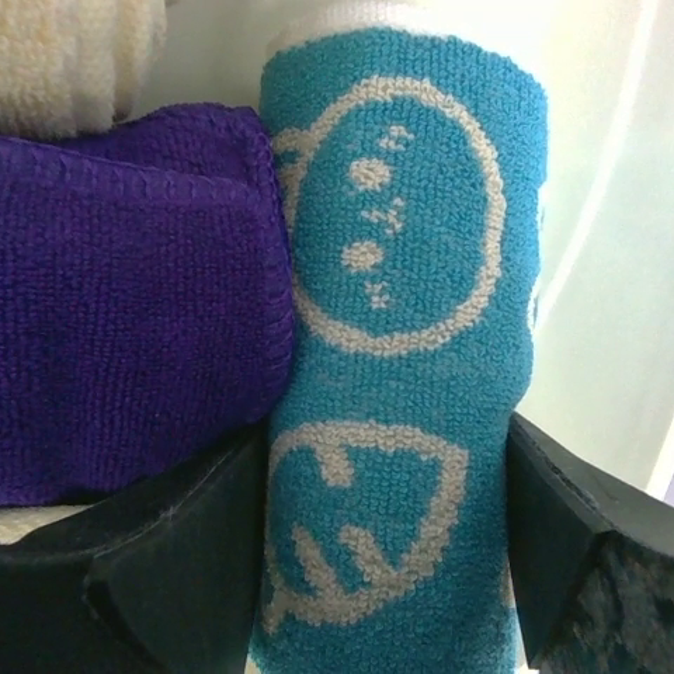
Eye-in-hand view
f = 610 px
Is the yellow towel seen at 28,69 left or right of the gripper, and by how much? -> 1.9 inches left
how far is the teal towel seen at 405,115 away from the gripper tips -> 2.8 inches
Before grasping the purple towel seen at 41,287, does the gripper need to go left? -> yes
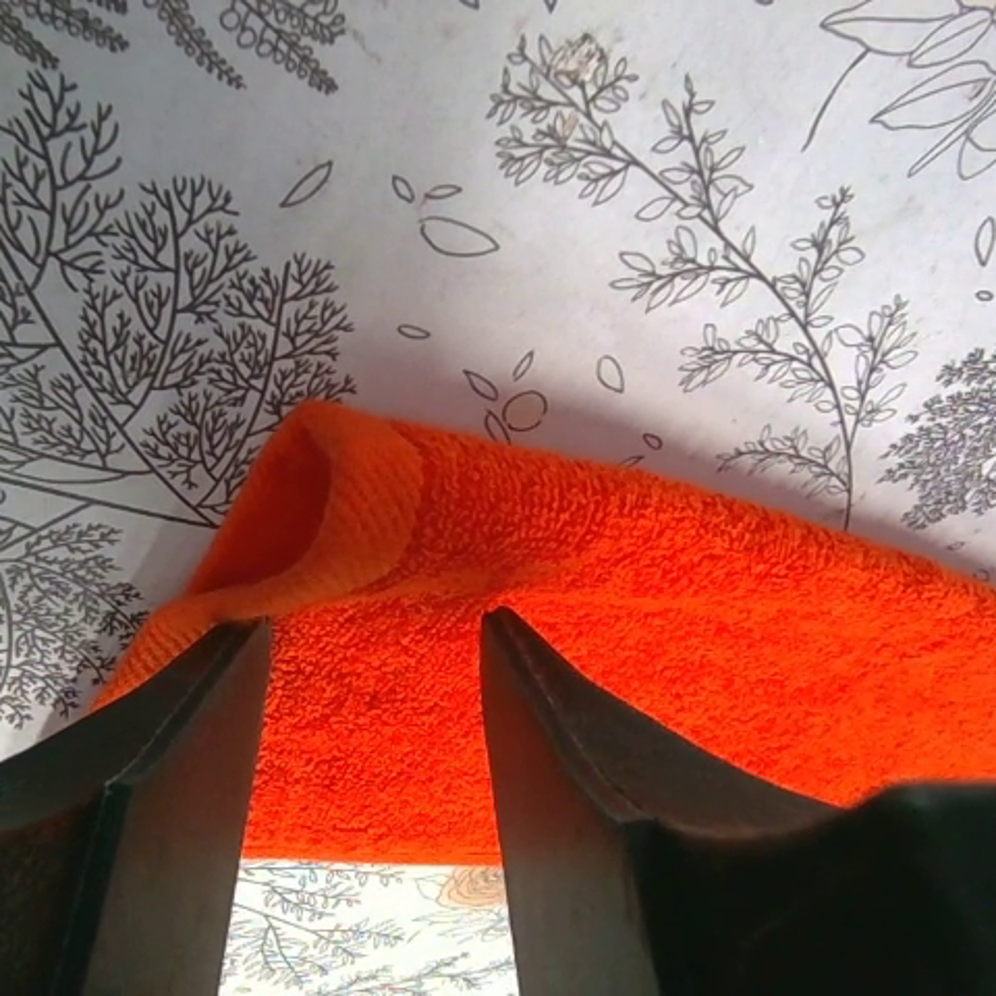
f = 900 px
Is the orange towel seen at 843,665 left or right of the gripper, and by how much? -> 4.1 inches right
